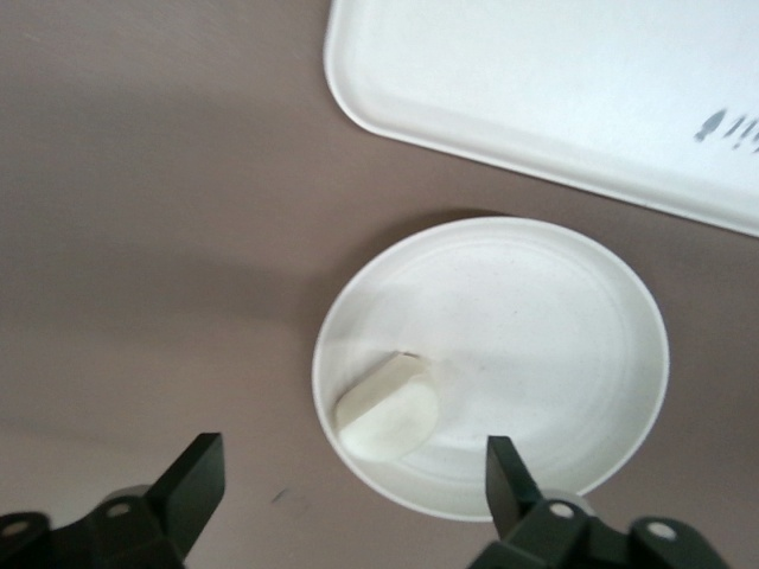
How much is the width of the bun?
A. 11 centimetres
B. 7 centimetres
C. 18 centimetres
Answer: B. 7 centimetres
what depth is the bun at
A. 95 centimetres
B. 26 centimetres
C. 40 centimetres
D. 61 centimetres
Answer: B. 26 centimetres
